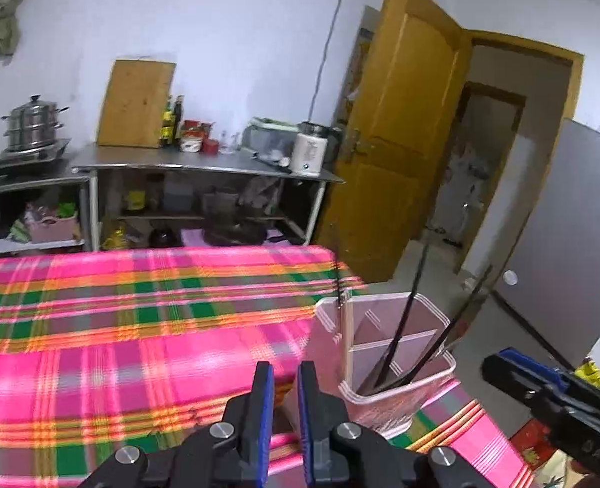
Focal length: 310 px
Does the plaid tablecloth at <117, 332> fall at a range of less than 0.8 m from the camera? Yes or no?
yes

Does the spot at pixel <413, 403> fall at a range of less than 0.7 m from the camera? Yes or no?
yes

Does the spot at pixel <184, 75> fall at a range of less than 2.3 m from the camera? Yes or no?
yes

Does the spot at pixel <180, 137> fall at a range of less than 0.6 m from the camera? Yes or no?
no

